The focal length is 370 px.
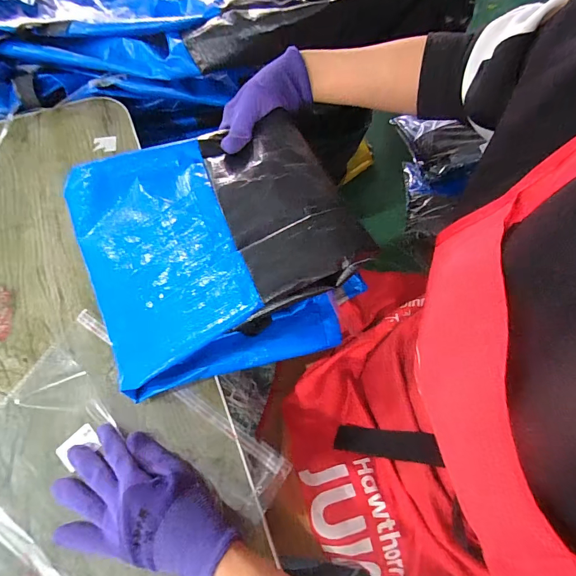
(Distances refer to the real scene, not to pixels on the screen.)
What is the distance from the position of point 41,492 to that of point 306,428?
0.30 meters

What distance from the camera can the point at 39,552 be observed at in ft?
1.15

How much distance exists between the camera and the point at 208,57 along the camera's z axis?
52.5 cm

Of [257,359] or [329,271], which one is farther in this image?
[257,359]

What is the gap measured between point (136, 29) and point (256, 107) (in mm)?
303

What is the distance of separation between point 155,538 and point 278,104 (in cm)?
45.1

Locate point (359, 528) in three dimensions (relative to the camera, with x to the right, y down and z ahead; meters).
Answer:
(0.078, 0.260, 0.403)

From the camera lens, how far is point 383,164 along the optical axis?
1.19 metres

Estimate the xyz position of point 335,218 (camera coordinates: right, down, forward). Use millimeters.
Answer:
(45, -65, 348)

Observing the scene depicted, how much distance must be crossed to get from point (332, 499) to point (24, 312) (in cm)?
42.5

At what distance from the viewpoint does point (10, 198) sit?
517 mm

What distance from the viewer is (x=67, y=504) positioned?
0.36m

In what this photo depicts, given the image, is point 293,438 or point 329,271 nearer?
point 329,271

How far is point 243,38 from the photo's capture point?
0.51m

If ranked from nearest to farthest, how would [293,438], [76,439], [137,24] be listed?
[76,439] < [293,438] < [137,24]

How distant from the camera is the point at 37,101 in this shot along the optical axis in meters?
0.57

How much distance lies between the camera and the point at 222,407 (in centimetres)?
41.4

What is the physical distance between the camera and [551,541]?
0.624 ft

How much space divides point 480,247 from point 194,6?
0.58 m

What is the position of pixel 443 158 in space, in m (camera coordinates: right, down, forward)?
(0.428, -0.357, 1.027)

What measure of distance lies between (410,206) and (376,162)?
262 millimetres

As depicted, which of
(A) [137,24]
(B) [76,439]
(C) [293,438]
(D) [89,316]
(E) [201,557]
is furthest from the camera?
(A) [137,24]

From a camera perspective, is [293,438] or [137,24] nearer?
[293,438]
